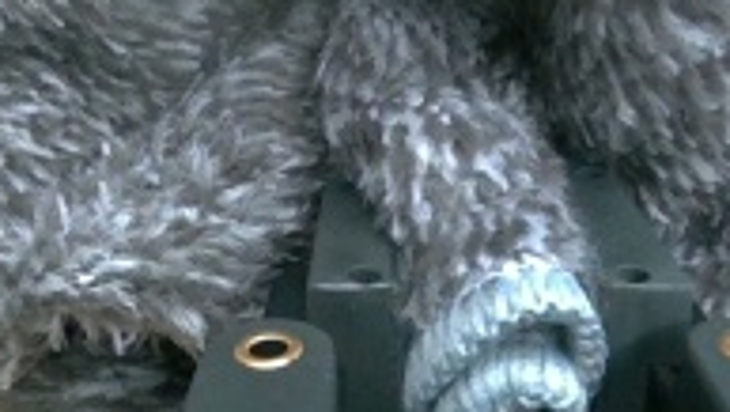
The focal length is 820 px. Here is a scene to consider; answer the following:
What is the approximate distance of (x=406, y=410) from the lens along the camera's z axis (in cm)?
7.8

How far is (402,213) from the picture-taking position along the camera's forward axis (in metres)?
0.084

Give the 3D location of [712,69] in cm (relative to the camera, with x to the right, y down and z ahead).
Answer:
(3.7, -1.4, 8.6)

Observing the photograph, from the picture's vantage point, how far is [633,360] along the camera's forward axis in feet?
0.253

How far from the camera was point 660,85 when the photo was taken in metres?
0.088

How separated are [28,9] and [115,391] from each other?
0.050 meters

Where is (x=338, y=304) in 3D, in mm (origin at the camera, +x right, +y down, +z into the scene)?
(-2, 9, 77)

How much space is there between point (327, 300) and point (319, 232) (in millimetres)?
11

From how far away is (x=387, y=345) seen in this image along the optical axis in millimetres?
77

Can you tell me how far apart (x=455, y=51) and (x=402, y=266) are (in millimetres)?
29

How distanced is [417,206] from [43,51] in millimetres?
54

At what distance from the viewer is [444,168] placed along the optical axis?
8.6 cm

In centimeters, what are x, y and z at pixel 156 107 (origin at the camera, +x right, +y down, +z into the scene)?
(-2.8, -1.3, 11.2)

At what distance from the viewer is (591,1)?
8.7 centimetres

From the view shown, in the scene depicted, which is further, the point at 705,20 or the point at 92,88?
the point at 92,88

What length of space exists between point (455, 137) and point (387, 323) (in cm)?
2.3

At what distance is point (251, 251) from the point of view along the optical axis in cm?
9.8

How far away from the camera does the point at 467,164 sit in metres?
0.086

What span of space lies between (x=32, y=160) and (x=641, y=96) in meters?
0.074

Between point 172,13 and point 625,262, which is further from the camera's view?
point 172,13

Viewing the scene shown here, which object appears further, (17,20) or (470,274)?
(17,20)
